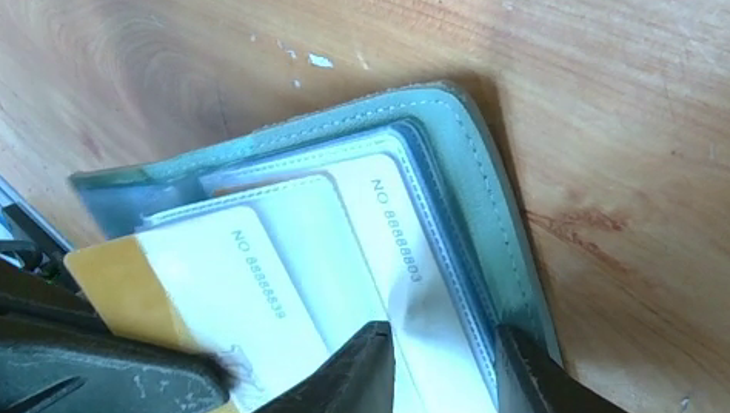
Input: Estimate depth: pixel <256, 356>.
[A] 8 centimeters [B] 17 centimeters
Output: [B]
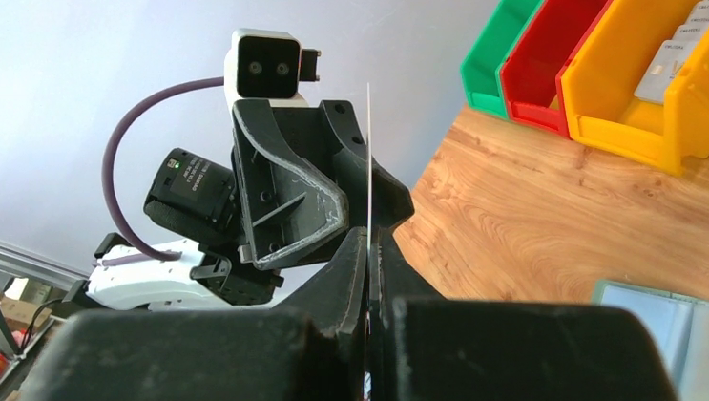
Input: Estimate depth: pixel <399, 127>.
[A] 75 centimeters [B] 133 centimeters [C] 42 centimeters
Output: [A]
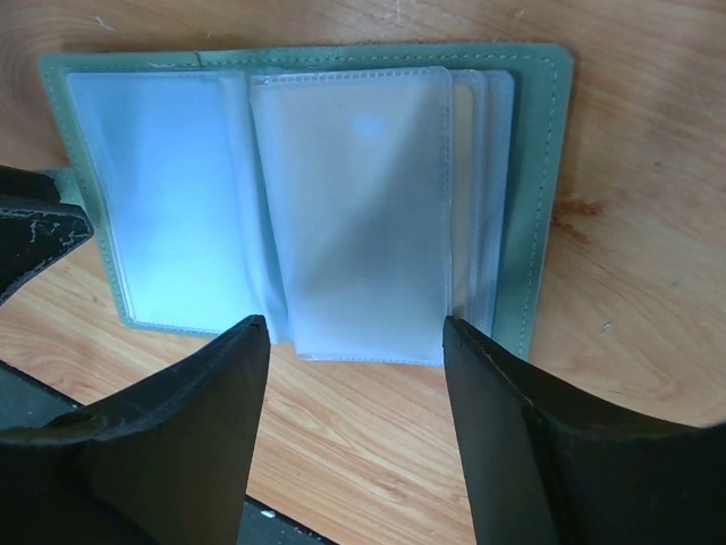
Input: Estimate depth: pixel <459, 430>.
[A] 8 centimeters [B] 13 centimeters
Output: [B]
